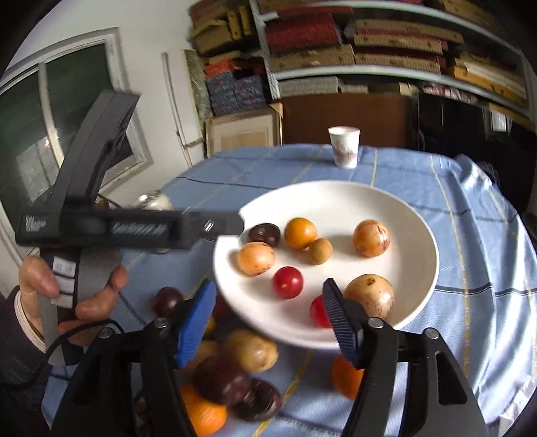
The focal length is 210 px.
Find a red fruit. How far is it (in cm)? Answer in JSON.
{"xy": [287, 282], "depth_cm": 18.1}
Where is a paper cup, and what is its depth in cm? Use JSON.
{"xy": [344, 146], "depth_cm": 40.7}
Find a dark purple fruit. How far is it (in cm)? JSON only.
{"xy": [265, 234], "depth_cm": 25.1}
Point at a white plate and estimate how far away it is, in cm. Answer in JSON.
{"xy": [336, 202], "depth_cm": 30.5}
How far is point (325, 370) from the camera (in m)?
0.140
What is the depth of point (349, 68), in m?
0.863
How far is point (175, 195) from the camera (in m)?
0.476
